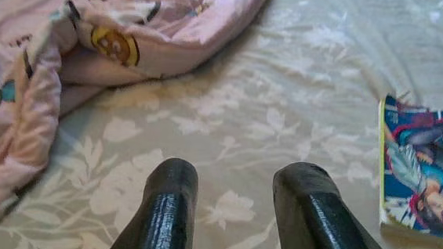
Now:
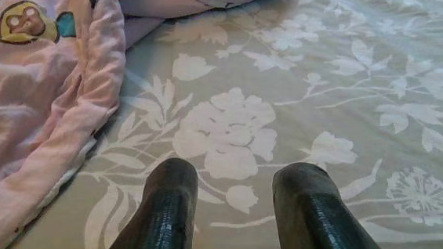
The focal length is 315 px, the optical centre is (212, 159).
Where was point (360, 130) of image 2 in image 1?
[262, 189]
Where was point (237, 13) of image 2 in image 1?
[171, 82]
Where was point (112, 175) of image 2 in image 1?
[27, 230]
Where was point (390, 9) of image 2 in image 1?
[304, 82]
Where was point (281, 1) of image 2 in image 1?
[213, 72]
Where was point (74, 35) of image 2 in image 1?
[14, 100]
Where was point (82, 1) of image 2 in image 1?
[21, 73]
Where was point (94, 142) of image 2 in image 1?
[15, 198]
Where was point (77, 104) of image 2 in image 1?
[3, 163]
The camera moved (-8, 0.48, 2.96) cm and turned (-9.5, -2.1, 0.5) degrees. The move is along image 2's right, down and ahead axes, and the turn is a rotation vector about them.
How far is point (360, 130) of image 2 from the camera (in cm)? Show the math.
In image 1: (262, 189)
Lens distortion: small
Corrected for the turn = (262, 189) rotated by (9.5, 2.1, -0.5) degrees = (274, 136)
Disparity in x = 274 - 360 = -86 px
Pixels from centre = 274 - 212 = 62 px
Depth = (focal length * move right - pixels from centre * move ahead) / disparity = (315 * (-8) - 62 * 2.96) / (-86) = (-2520 - 183.52) / (-86) = -2703.52 / (-86) = 31.4 cm
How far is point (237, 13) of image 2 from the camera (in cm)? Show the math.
In image 1: (171, 82)
Lens distortion: small
Corrected for the turn = (171, 82) rotated by (9.5, 2.1, -0.5) degrees = (180, 25)
Disparity in x = 180 - 237 = -57 px
Pixels from centre = 180 - 212 = -32 px
Depth = (focal length * move right - pixels from centre * move ahead) / disparity = (315 * (-8) - (-32) * 2.96) / (-57) = (-2520 - (-94.72)) / (-57) = -2425.28 / (-57) = 42.5 cm
